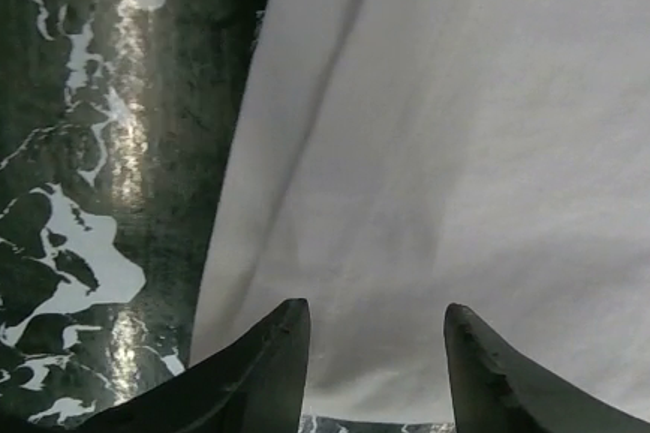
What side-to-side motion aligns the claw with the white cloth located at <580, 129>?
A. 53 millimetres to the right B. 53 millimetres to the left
A
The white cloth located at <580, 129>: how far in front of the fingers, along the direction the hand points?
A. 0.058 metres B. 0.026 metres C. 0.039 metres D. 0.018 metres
C
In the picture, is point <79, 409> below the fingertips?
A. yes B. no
A
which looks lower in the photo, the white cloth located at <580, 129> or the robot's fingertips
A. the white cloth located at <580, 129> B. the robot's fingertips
B
